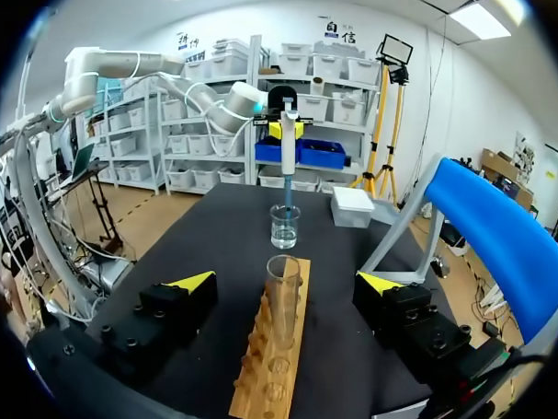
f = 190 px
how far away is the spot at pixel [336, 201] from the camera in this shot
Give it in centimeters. Depth: 51.2 cm.
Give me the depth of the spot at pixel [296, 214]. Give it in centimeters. Its depth is about 42.4 cm.
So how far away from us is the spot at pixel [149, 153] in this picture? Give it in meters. I'd estimate 2.007 m.
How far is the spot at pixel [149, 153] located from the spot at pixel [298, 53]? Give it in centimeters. That's roughly 207.0 cm.
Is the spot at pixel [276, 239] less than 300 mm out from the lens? no
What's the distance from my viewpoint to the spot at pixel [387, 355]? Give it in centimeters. 19.9 cm, roughly.
